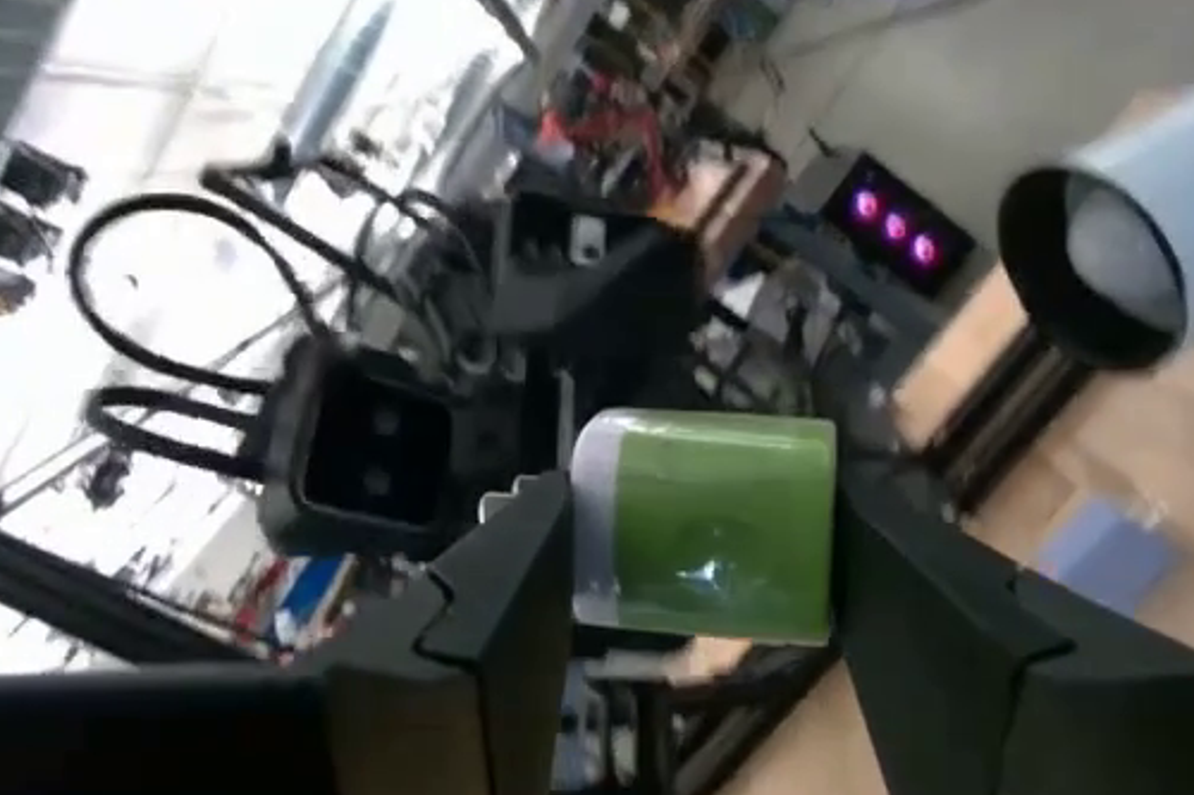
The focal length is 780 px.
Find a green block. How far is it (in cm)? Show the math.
Location: (710, 531)
Edges: (698, 635), (705, 411)
Apparent size = sqrt((705 - 698)^2 + (635 - 411)^2) = 224 px
Real size: about 2.9 cm
Depth = focal length * real size / apparent size = 780 * 2.9 / 224 = 10.1 cm
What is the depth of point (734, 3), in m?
6.025
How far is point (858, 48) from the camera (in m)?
4.900
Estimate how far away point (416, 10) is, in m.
4.684
